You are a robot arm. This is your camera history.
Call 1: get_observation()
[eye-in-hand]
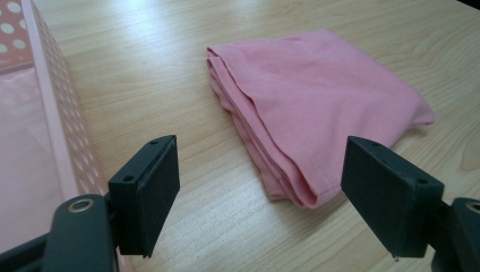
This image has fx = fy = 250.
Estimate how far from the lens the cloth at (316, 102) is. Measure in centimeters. 20.5 centimeters
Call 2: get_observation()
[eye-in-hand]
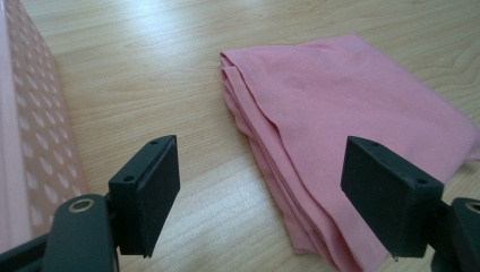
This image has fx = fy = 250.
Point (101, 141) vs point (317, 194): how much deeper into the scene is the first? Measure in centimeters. 4.3 centimeters
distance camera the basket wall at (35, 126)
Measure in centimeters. 11.6 centimeters
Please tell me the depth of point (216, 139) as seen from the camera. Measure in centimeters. 18.8 centimeters
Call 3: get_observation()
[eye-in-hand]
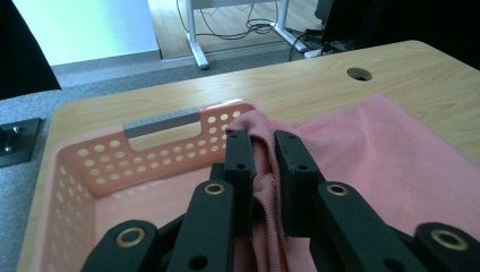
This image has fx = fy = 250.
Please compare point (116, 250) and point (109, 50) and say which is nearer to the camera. Point (116, 250)
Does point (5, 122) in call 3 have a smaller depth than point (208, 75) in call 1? No
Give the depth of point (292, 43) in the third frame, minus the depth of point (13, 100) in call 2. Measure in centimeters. 177.4 centimeters
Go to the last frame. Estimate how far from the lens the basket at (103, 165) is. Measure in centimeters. 26.3 centimeters
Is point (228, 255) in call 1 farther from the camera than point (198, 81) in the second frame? No
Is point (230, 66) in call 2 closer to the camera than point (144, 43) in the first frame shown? Yes
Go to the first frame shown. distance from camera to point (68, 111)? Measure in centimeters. 16.3 centimeters
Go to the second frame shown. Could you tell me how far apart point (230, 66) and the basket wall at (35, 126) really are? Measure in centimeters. 13.9 centimeters
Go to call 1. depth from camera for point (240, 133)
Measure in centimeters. 20.4 centimeters
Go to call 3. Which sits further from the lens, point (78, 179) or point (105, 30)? Point (105, 30)
